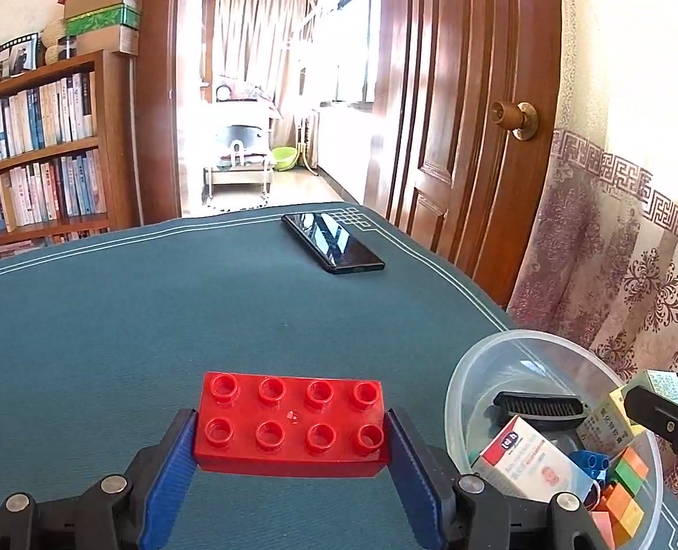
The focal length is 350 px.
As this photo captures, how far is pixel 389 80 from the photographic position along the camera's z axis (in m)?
1.10

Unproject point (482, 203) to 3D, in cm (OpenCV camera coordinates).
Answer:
(30.3, -15.7, 69.4)

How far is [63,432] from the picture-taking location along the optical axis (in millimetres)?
167

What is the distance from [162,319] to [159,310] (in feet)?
0.05

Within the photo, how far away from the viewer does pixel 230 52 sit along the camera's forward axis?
3829mm

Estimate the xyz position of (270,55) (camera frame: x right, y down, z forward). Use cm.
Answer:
(-77.5, -294.8, 395.9)

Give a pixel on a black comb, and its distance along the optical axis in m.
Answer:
(542, 403), 0.238 m

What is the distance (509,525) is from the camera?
0.180ft

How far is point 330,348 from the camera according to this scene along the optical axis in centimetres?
28.8

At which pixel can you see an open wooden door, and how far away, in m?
[467, 85], 0.685 m

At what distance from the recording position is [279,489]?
0.572 feet

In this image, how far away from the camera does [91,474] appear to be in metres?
0.15

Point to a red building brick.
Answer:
(292, 426)

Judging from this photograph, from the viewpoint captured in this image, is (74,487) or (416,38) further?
(416,38)

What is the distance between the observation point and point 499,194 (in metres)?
0.63

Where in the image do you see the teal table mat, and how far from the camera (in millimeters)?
(94,343), 244 millimeters

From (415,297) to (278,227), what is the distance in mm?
217

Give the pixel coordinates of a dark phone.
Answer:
[332, 243]

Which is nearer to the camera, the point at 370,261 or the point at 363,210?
the point at 370,261

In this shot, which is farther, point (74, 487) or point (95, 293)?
point (95, 293)

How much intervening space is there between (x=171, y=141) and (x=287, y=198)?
7.276 feet

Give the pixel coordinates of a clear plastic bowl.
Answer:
(473, 377)

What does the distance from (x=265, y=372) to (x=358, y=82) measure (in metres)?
3.47
